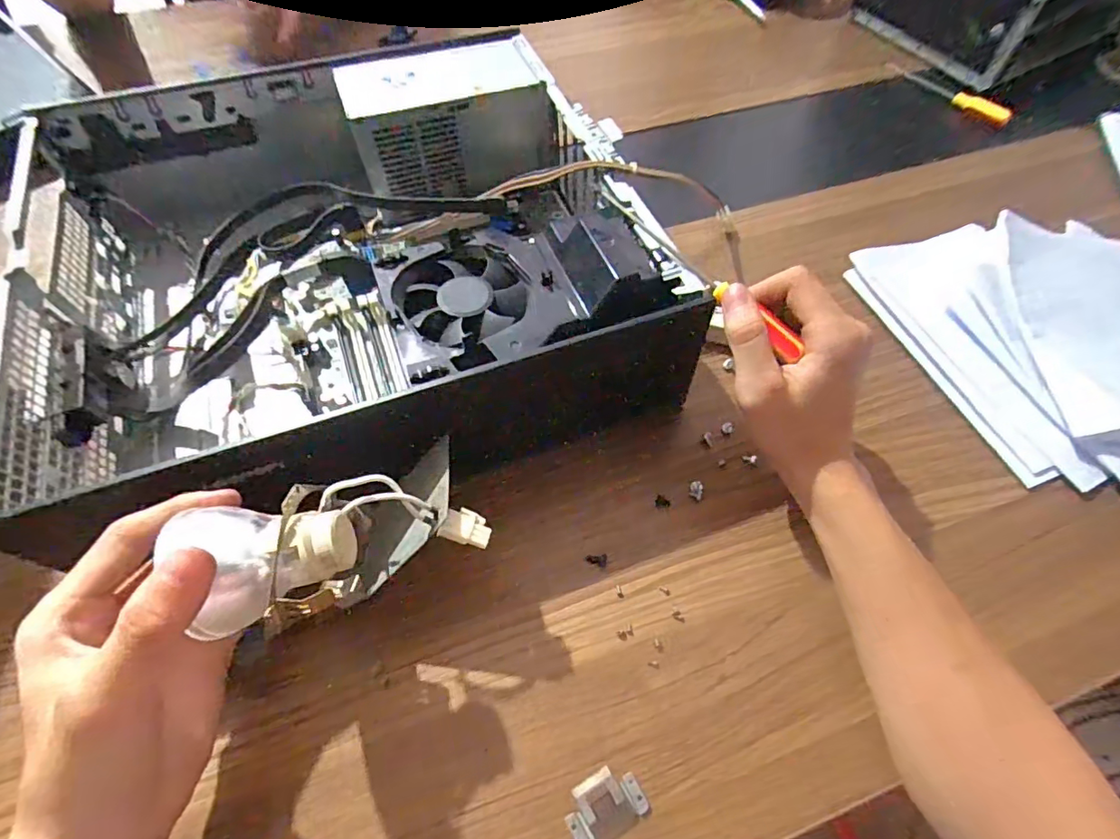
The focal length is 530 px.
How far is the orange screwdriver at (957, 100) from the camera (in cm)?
61.8
